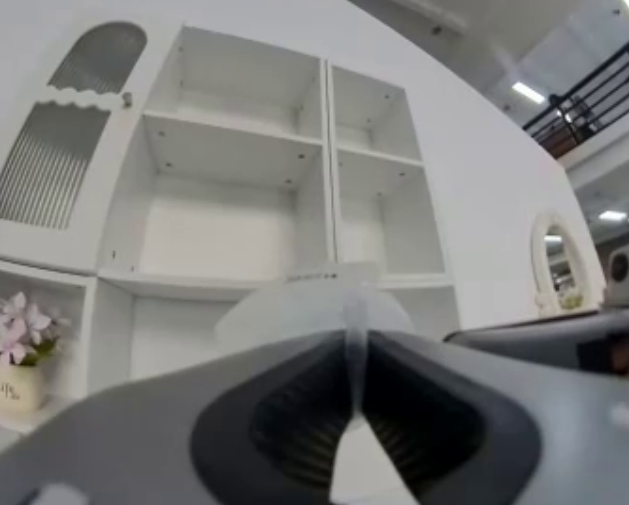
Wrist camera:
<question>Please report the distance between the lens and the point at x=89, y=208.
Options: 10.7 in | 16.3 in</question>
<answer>16.3 in</answer>
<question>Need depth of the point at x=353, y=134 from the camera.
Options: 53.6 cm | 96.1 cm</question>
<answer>96.1 cm</answer>
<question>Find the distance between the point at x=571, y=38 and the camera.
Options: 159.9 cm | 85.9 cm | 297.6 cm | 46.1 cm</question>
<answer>297.6 cm</answer>
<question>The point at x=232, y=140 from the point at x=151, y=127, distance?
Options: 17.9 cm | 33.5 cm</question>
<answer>17.9 cm</answer>
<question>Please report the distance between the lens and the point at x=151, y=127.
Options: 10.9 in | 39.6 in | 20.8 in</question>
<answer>20.8 in</answer>
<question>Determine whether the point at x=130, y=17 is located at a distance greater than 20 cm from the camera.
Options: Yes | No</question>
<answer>Yes</answer>
